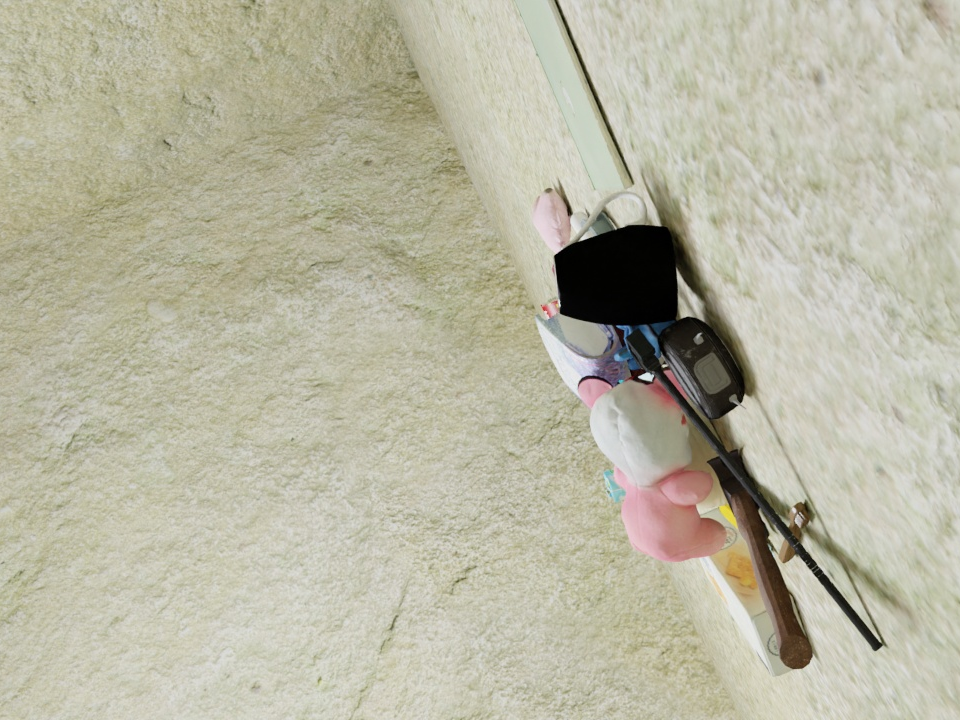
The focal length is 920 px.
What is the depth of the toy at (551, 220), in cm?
132.5
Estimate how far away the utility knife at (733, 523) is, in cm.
107.8
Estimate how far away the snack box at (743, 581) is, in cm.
113.6
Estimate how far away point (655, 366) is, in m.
0.777
